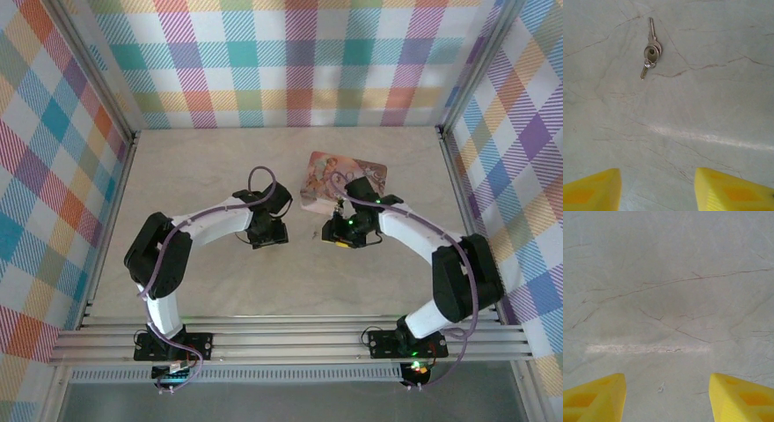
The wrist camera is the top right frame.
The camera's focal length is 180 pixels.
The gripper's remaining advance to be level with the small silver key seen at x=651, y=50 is 0.078 m.
